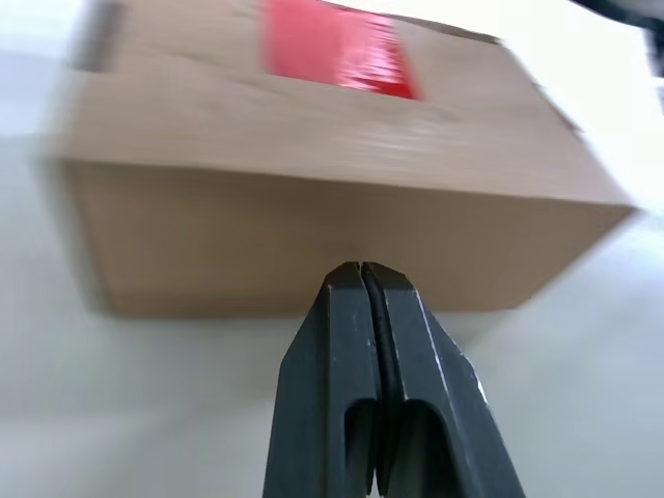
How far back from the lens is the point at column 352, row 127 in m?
0.10 m
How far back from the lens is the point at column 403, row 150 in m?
0.09 m
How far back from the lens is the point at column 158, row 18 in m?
0.11 m
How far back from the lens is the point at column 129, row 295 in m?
0.10 m
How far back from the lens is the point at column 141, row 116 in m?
0.08 m
